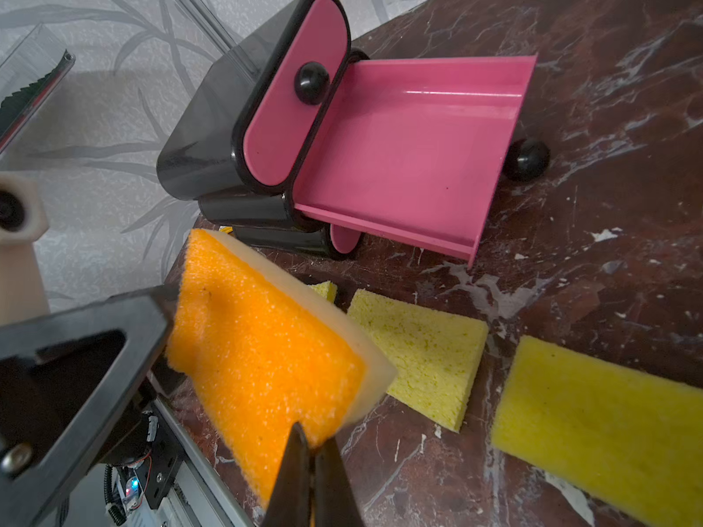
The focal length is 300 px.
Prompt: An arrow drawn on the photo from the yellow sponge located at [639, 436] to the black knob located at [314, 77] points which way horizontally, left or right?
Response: left

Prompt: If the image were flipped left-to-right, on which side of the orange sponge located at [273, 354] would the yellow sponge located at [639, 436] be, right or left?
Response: left

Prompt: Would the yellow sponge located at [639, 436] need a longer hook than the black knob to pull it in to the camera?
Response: no

